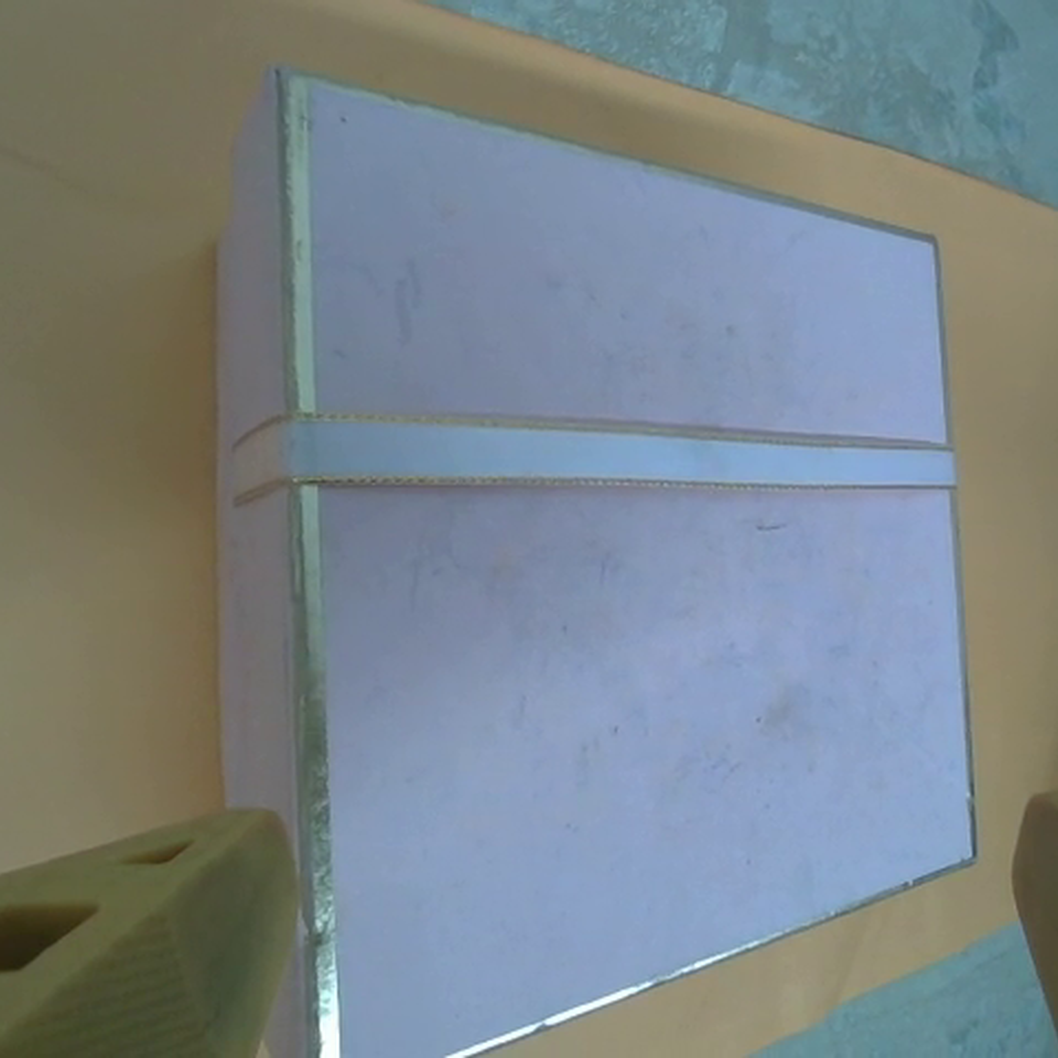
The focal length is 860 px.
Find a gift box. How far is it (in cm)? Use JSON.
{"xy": [596, 651], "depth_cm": 14.5}
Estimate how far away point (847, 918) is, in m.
0.27
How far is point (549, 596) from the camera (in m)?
0.14
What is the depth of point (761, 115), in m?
0.27
